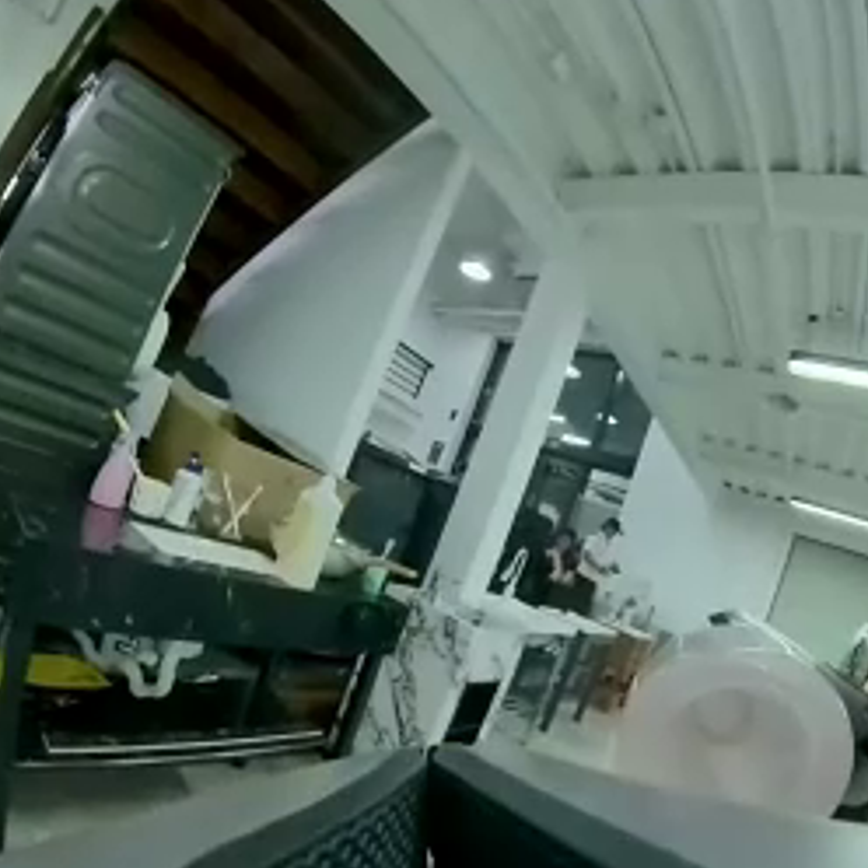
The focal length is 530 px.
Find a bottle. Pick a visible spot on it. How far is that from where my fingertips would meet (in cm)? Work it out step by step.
Where the fingertips would meet: at (451, 745), depth ≈ 11.0 cm
Bottle: at (302, 540), depth ≈ 120.3 cm
Forward = object depth - fingertip depth = 120.3 - 11.0 = 109.3 cm
Right of the fingertips ≈ -26.9 cm
Down from the fingertips ≈ 3.5 cm
Distance = √(forward² + right² + down²) = √(109.3² + (-26.9)² + 3.5²) = 112.6 cm
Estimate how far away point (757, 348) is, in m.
3.19
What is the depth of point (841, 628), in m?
4.70
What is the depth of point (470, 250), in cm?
398.0
